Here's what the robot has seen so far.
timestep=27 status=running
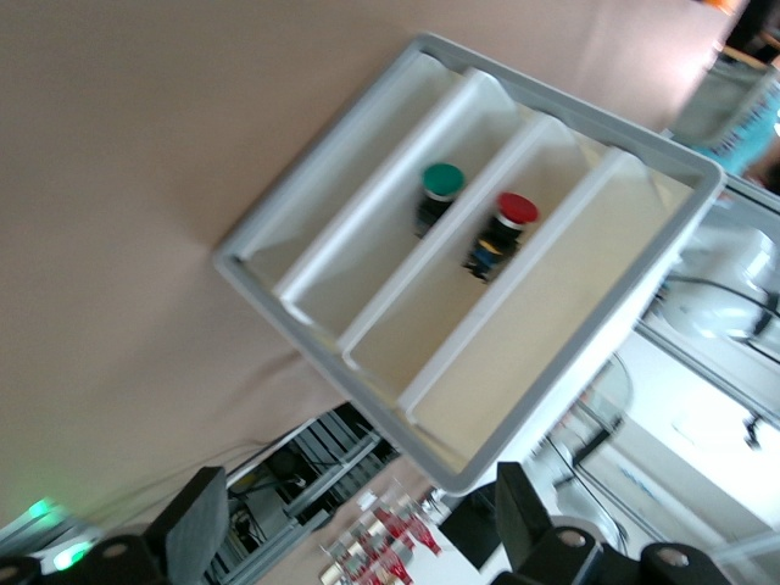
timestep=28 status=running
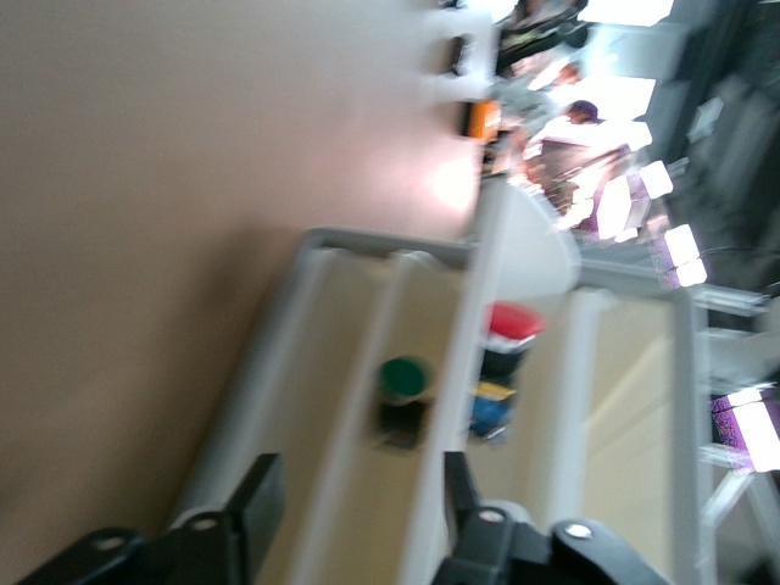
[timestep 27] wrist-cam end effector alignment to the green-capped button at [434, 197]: right: 4.6 centimeters, up: 12.7 centimeters
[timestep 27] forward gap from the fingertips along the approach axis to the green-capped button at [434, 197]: 26.5 centimeters
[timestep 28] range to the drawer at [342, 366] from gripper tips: 23.8 centimeters
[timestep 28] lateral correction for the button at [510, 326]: right: 8.1 centimeters
